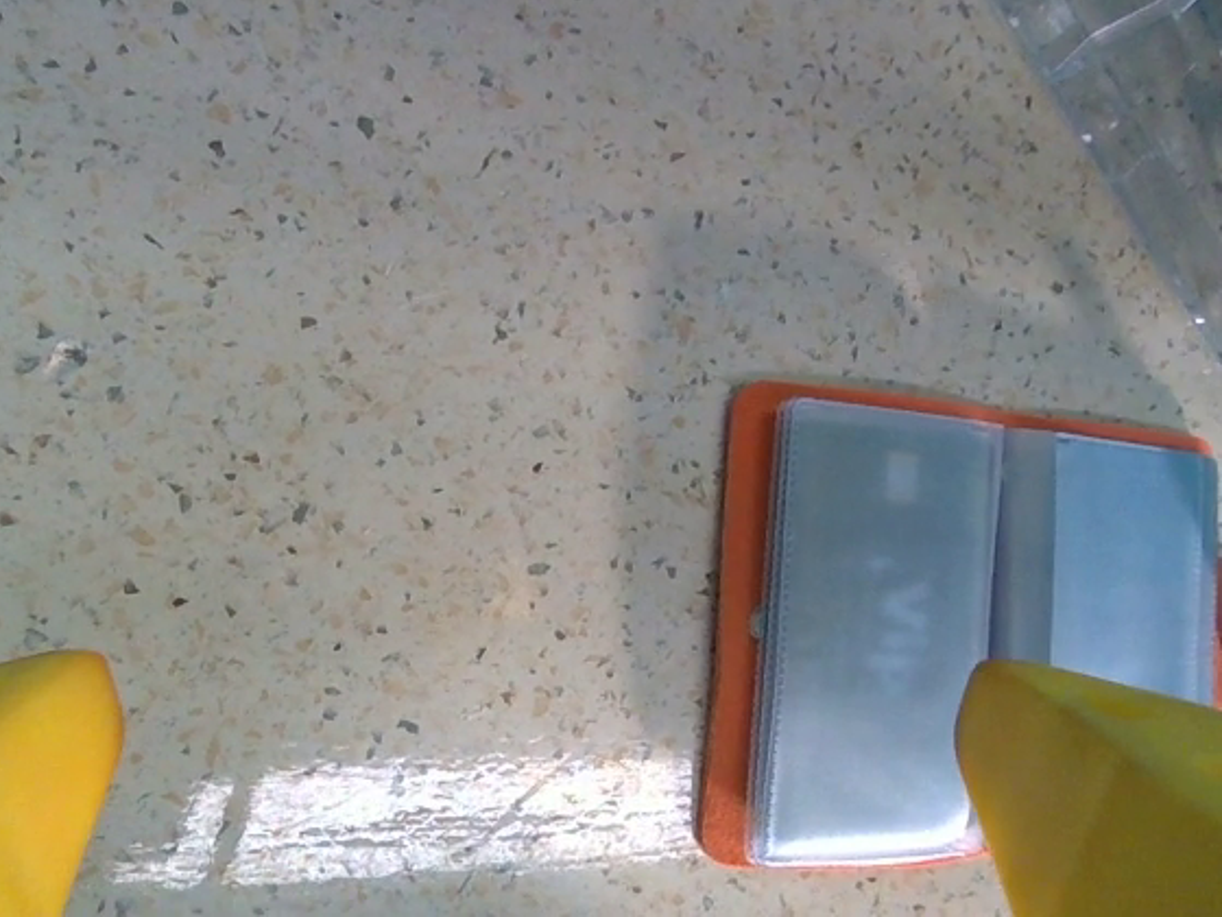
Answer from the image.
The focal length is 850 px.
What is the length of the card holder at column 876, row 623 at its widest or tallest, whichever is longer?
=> roughly 9.4 cm
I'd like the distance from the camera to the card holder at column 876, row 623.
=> roughly 17.9 cm
